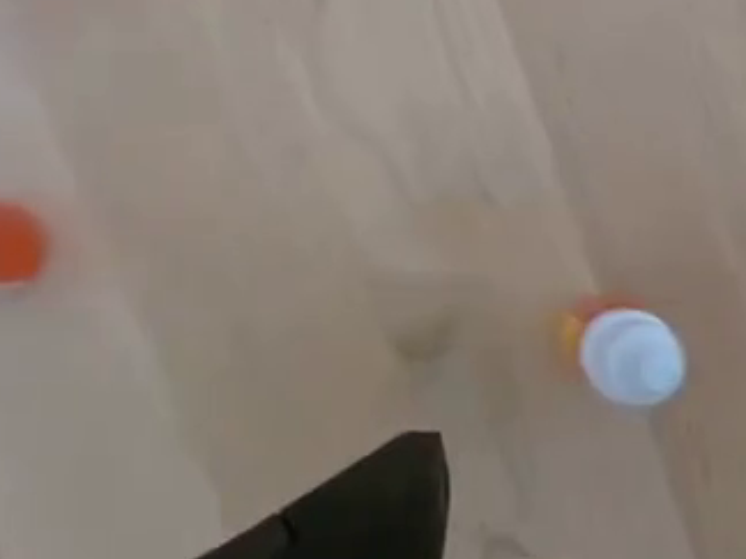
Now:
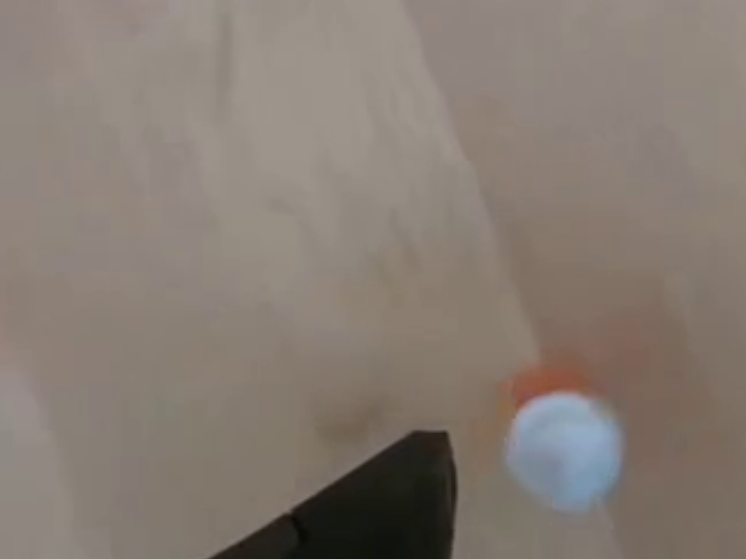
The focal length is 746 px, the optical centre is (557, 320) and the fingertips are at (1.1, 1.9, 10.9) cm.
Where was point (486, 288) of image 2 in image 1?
[551, 222]
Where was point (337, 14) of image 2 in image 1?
out of view
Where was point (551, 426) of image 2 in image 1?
[622, 334]
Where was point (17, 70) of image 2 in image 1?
[122, 5]
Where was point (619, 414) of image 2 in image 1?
[677, 330]
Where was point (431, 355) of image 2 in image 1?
[499, 281]
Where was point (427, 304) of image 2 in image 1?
[496, 236]
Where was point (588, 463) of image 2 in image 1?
[658, 364]
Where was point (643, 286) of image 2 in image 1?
[691, 223]
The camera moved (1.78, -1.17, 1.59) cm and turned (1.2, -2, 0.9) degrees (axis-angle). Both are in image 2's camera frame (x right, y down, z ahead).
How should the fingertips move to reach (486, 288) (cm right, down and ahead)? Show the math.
In image 1: (551, 222)
Lens distortion: small
Corrected for the turn = (551, 222) rotated by (-1.2, 2, -0.9) degrees = (576, 238)
Parallax in x = 576 − 486 = 90 px
Pixels from centre = 576 − 557 = 19 px
Depth = (focal length × move right − pixels from centre × move ahead) ÷ parallax = (746 × 1.78 − 19 × 1.59) ÷ 90 = (1327.88 − 30.21) ÷ 90 = 1297.67 ÷ 90 = 14.4 cm
Right of the camera = (x − centre x) × depth ÷ focal length = (486 − 557) × 14.4 ÷ 746 = -1.4 cm
Down from the camera = (y − centre y) × depth ÷ focal length = (288 − 320) × 14.4 ÷ 746 = -0.6 cm
From the fingertips = (right, down, depth) − fingertips = (-1.4, -0.6, 14.4) − (1.1, 1.9, 10.9) = (-2.5, -2.5, 3.5) cm
Would closing now pinch that exact spot? no
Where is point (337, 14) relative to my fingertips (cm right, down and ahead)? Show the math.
In image 1: out of view, so can't triangulate
Depth ≈ 14.2 cm
Right of the camera = (x − centre x) × depth ÷ focal length = (337 − 557) × 14.2 ÷ 746 = -4.2 cm
Down from the camera = (y − centre y) × depth ÷ focal length = (14 − 320) × 14.2 ÷ 746 = -5.8 cm
From the fingertips = (right, down, depth) − fingertips = (-4.2, -5.8, 14.2) − (1.1, 1.9, 10.9) = (-5.3, -7.7, 3.3) cm
Would closing now pinch that exact spot? no
